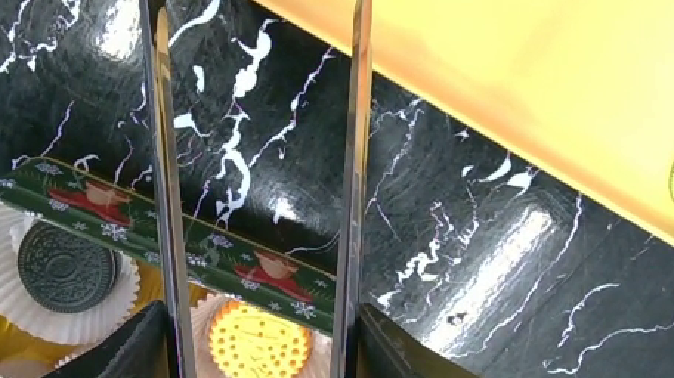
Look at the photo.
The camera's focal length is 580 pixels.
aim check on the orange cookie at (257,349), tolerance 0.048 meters no
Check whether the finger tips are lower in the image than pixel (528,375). No.
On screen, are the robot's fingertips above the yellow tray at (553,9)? No.
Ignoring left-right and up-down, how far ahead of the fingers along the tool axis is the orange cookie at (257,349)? Roughly 5.4 centimeters.
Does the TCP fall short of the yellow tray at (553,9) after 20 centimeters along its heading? no
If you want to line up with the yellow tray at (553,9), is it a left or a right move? Pretty sure it's right.
